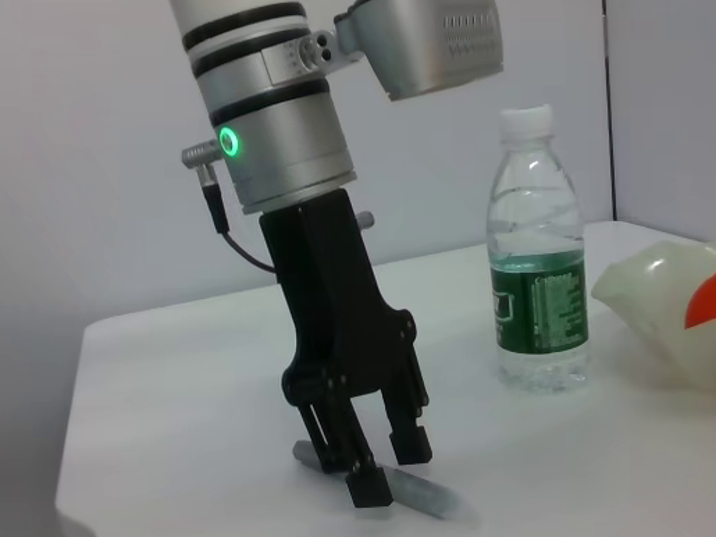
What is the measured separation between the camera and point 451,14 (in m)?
0.35

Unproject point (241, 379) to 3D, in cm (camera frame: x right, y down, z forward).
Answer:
(-8.7, 8.3, 63.4)

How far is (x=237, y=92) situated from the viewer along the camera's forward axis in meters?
0.36

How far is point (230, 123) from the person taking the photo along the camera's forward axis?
14.63 inches

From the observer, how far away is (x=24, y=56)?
2.617ft

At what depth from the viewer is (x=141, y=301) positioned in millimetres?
872

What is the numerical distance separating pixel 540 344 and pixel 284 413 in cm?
17.4

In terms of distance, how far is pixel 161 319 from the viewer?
826 mm

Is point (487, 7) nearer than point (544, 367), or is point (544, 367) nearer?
point (487, 7)

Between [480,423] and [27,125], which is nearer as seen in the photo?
[480,423]

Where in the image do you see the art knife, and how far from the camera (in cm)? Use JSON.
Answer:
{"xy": [423, 491], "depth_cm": 41.2}

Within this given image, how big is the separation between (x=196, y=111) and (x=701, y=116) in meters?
0.49

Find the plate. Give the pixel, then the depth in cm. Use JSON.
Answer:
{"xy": [666, 313], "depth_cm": 58.1}

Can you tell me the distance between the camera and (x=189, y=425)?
563 millimetres

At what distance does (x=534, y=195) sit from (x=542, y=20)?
0.47 m

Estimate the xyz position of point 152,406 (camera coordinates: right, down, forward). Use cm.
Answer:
(-14.5, 9.8, 60.3)

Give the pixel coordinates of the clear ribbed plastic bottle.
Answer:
(540, 265)

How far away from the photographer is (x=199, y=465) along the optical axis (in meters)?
0.50

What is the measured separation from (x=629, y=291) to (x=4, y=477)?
2.138 ft
